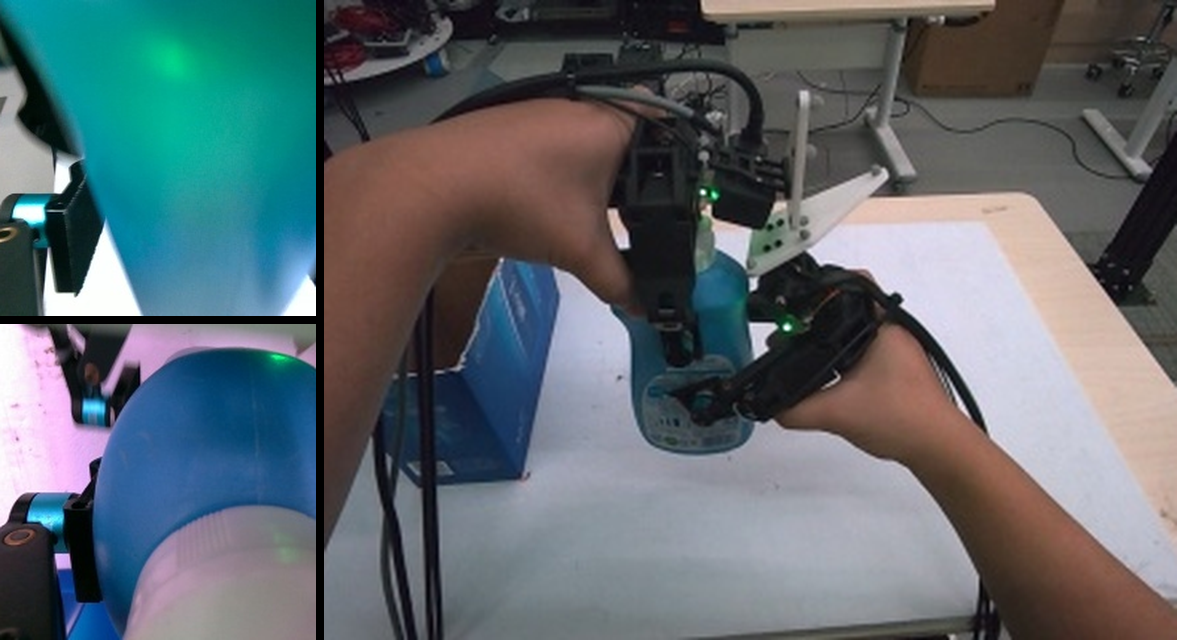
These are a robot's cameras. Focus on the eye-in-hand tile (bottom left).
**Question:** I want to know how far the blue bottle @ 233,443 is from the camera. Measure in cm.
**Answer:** From the lens, the blue bottle @ 233,443 is about 8 centimeters away.

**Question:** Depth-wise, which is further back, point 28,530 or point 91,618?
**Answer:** Checking point 28,530 against point 91,618, the farther from the camera turns out to be point 91,618.

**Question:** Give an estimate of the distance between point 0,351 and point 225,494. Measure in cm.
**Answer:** A straight line from point 0,351 to point 225,494 would be 30 centimeters long.

